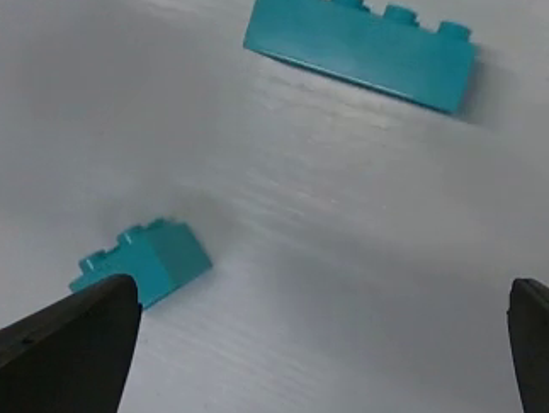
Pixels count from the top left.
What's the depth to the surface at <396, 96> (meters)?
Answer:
Around 0.186 m.
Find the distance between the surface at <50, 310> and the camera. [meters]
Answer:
Around 0.123 m.
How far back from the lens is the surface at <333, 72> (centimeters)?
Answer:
Around 18.6 cm.
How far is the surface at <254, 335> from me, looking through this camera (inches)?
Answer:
Around 9.2 in.
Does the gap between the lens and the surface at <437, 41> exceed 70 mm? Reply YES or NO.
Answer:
YES.
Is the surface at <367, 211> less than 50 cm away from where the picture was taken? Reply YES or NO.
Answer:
YES.
